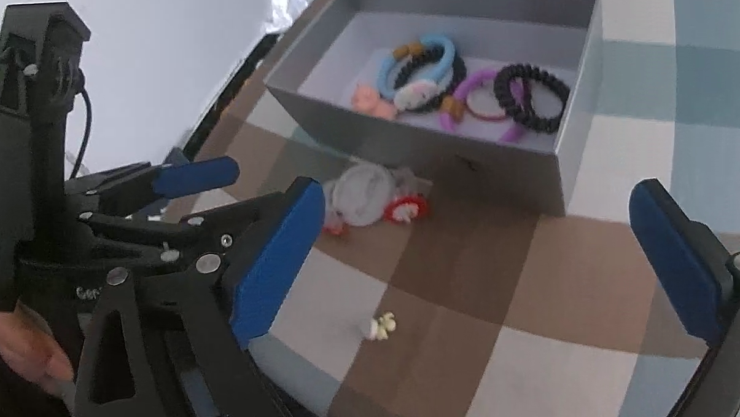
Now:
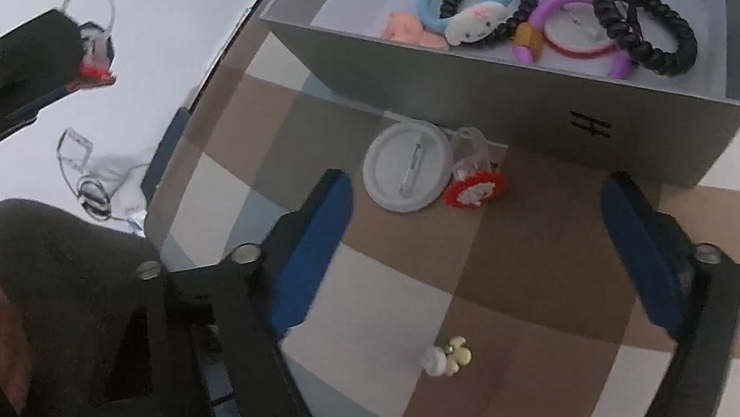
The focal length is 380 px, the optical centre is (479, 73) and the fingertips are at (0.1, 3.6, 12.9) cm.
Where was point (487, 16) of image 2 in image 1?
[423, 91]
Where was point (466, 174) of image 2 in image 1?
[399, 200]
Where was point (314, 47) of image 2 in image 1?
[300, 107]
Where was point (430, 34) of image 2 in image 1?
[384, 102]
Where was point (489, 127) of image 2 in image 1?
[421, 168]
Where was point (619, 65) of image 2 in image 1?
[515, 127]
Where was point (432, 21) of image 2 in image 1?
[386, 92]
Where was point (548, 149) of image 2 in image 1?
[458, 185]
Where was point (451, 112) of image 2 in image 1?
[395, 157]
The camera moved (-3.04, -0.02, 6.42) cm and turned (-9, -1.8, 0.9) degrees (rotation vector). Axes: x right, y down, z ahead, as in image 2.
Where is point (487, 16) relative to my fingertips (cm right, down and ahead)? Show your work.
In image 1: (423, 91)
Lens distortion: small
Corrected for the turn = (423, 91) rotated by (9, 1.8, -0.9) degrees = (435, 32)
Disparity in x = 435 - 487 = -52 px
Pixels from centre = 435 - 479 = -44 px
Depth = (focal length * move right - pixels from centre * move ahead) / disparity = (380 * (-3.04) - (-44) * 6.42) / (-52) = (-1155.2 - (-282.48)) / (-52) = -872.72 / (-52) = 16.8 cm
Right of the camera = (x - centre x) * depth / focal length = (487 - 479) * 16.8 / 380 = 0.4 cm
Down from the camera = (y - centre y) * depth / focal length = (16 - 73) * 16.8 / 380 = -2.5 cm
From the fingertips = (right, down, depth) - fingertips = (0.4, -2.5, 16.8) - (0.1, 3.6, 12.9) = (0.3, -6.1, 3.9) cm
Between the fingers? no
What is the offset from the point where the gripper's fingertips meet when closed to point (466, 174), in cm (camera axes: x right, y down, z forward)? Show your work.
In image 1: (399, 200)
Lens distortion: too large to triangulate
Depth by eye: about 13.2 cm
Right of the camera = (x - centre x) * depth / focal length = (466 - 479) * 13.2 / 380 = -0.5 cm
Down from the camera = (y - centre y) * depth / focal length = (174 - 73) * 13.2 / 380 = 3.5 cm
From the fingertips = (right, down, depth) - fingertips = (-0.5, 3.5, 13.2) - (0.1, 3.6, 12.9) = (-0.6, -0.1, 0.3) cm
Between the fingers? yes
